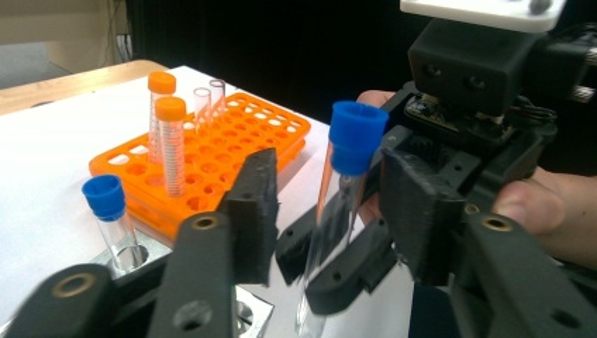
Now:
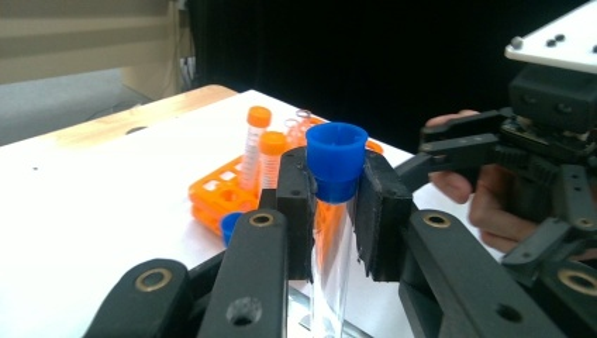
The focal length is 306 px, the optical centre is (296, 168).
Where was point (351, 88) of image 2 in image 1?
[297, 68]
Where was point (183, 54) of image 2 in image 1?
[119, 29]
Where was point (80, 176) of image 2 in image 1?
out of view
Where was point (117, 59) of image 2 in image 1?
[38, 32]
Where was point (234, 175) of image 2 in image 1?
[146, 149]
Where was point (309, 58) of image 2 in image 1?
[254, 37]
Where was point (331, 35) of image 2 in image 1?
[276, 14]
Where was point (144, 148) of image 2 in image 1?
[49, 124]
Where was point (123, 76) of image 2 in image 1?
[49, 53]
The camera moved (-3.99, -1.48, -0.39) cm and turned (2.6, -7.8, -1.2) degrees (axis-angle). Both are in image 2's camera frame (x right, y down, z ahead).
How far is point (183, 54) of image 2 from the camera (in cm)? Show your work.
Match in image 1: (119, 29)
Lens distortion: small
Corrected for the turn = (119, 29) rotated by (-2.6, 7.8, 1.2) degrees = (176, 51)
Parallax in x = 176 - 183 = -7 px, too small to triangulate
Depth by eye ≈ 168.2 cm
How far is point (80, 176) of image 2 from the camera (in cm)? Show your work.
Match in image 1: out of view, so can't triangulate
Depth by eye ≈ 34.3 cm
